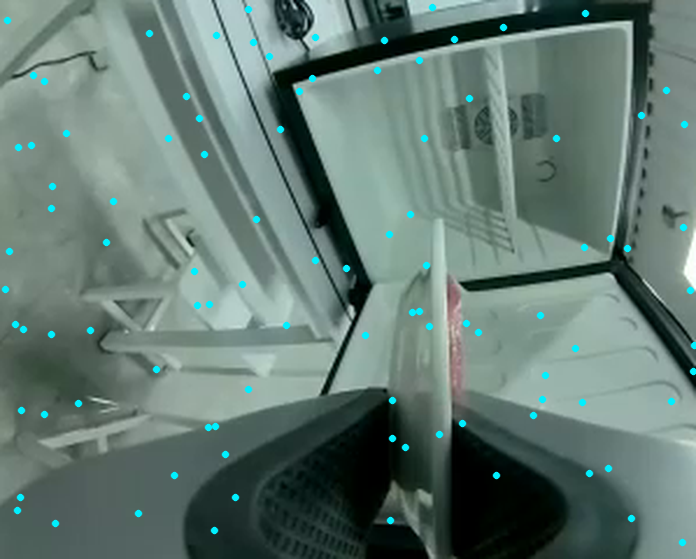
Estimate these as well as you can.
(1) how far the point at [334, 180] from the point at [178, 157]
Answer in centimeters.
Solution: 28.2
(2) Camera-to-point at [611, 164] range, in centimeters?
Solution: 39.5
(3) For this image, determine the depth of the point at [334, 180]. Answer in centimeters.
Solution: 48.9
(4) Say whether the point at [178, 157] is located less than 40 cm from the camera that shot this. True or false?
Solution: False
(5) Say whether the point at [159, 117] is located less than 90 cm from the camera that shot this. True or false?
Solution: True
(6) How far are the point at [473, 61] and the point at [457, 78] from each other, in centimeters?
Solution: 4.0
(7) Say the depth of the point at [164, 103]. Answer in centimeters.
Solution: 50.1
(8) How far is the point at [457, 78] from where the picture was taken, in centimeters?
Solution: 51.3
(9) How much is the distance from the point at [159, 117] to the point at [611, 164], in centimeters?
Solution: 70.1
